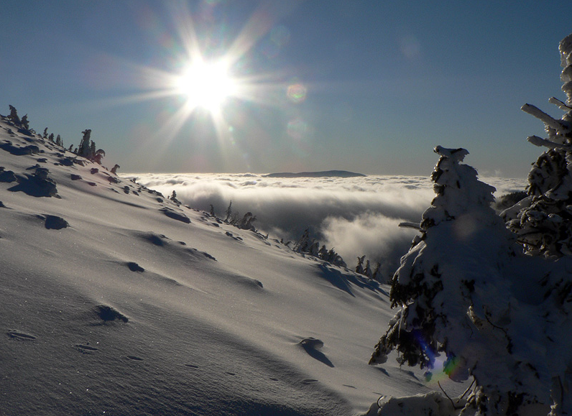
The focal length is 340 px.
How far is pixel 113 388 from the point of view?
3417mm

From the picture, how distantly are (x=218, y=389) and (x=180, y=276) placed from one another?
4.81m

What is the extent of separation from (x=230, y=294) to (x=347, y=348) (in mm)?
3028

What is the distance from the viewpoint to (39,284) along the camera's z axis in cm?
490

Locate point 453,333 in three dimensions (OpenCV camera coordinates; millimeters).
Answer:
(1660, 1246, 3385)

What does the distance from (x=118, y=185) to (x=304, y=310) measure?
645 inches

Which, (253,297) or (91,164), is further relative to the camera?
(91,164)

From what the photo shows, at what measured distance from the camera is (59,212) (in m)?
10.3

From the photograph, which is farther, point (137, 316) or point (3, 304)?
point (137, 316)

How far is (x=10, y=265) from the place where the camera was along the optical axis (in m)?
5.18

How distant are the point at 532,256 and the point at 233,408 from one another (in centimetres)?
381

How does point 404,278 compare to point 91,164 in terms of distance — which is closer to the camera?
point 404,278

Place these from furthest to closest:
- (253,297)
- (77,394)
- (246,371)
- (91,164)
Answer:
(91,164) > (253,297) > (246,371) > (77,394)

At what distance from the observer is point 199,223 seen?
1878cm

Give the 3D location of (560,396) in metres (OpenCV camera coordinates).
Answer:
(2.60, 1.79, 3.23)

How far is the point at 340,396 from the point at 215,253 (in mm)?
8619

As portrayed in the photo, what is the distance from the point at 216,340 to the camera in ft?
17.4

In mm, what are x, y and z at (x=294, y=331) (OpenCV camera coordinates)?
(196, 2711, 7496)

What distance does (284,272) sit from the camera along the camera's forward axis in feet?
45.3

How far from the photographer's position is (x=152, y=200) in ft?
67.9

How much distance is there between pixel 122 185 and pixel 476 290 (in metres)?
22.4

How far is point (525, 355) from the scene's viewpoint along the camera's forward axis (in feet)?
10.5

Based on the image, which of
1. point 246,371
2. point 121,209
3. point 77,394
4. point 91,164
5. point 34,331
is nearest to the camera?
point 77,394
